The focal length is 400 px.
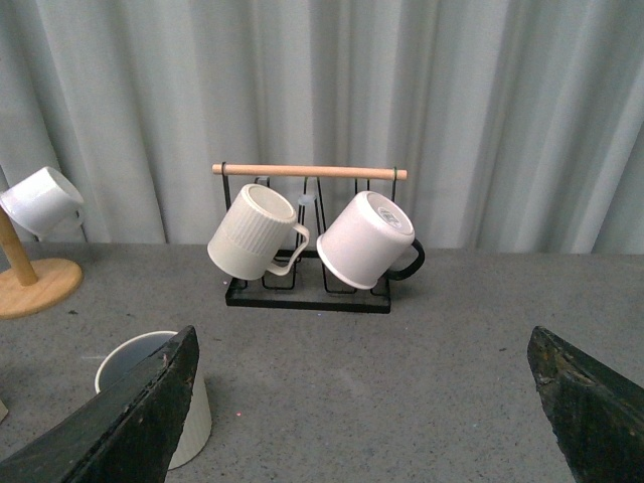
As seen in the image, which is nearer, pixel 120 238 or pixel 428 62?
pixel 428 62

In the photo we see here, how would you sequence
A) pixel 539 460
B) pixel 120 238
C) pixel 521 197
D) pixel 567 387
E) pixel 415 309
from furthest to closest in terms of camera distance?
1. pixel 120 238
2. pixel 521 197
3. pixel 415 309
4. pixel 539 460
5. pixel 567 387

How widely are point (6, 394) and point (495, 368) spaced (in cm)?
53.5

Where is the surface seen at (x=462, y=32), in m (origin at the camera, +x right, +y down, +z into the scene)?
(0.191, -0.292, 0.542)

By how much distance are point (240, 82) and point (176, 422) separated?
563mm

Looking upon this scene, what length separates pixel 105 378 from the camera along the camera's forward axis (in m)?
0.324

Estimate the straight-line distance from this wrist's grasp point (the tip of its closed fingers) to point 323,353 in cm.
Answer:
38.9

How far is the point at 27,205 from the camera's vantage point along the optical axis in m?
0.505

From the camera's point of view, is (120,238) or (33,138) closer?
(33,138)

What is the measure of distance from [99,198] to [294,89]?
0.362m

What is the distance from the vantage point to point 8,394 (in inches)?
16.65

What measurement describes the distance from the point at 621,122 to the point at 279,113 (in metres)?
0.495

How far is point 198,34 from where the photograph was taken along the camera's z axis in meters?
0.523

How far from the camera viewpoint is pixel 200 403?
35.0 cm

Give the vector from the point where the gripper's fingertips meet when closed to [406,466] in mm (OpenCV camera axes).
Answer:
(67, 175, 257)

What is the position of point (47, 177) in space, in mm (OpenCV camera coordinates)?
(-355, -89, 512)

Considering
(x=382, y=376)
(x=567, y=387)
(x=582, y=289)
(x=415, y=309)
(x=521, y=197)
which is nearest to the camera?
(x=567, y=387)

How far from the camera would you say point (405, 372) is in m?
0.449

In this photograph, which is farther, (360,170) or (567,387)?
(360,170)

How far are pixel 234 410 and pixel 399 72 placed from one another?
479mm

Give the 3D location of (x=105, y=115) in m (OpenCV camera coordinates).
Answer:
(-0.313, -0.189, 0.572)

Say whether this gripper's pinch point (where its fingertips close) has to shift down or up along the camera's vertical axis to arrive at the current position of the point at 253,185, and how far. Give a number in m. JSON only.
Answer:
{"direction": "up", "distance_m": 0.098}

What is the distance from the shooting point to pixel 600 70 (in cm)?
55.4

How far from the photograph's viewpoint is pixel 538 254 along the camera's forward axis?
68.2cm

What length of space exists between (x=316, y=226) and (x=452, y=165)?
250mm

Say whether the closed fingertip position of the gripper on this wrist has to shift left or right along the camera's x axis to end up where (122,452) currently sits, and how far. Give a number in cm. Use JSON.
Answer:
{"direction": "left", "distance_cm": 4.2}

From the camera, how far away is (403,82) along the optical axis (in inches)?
22.43
